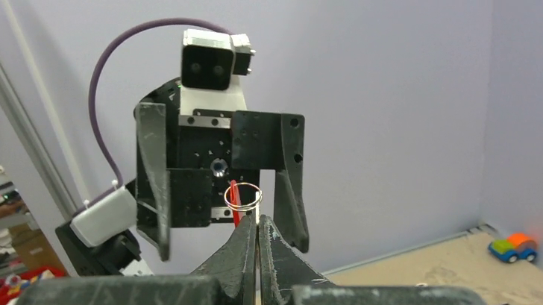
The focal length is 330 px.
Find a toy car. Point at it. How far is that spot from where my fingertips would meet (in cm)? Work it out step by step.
Where the fingertips would meet: pixel (256, 240), depth ≈ 14.8 cm
Toy car: pixel (517, 247), depth ≈ 75.4 cm
Forward = object depth − fingertip depth = 75.4 − 14.8 = 60.6 cm
Right of the fingertips ≈ 60.6 cm
Down from the fingertips ≈ 12.6 cm
Distance = √(forward² + right² + down²) = √(60.6² + 60.6² + 12.6²) = 86.6 cm
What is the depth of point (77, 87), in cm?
73.1
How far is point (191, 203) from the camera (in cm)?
26.8
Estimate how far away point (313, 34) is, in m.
0.704
